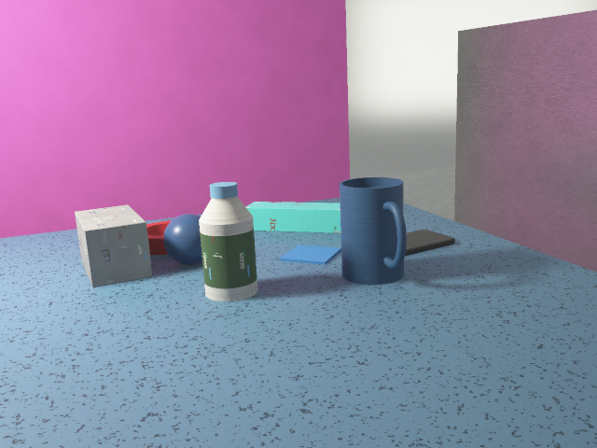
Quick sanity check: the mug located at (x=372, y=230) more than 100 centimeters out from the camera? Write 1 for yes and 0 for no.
0
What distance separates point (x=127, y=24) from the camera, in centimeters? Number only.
109.5
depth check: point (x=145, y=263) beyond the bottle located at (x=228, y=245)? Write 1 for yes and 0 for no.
1
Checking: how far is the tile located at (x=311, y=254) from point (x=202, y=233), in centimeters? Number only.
19.4
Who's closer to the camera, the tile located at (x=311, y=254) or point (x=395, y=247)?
point (x=395, y=247)
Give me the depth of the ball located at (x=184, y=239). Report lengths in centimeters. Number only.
73.8
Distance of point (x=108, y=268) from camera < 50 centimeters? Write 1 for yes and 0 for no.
0
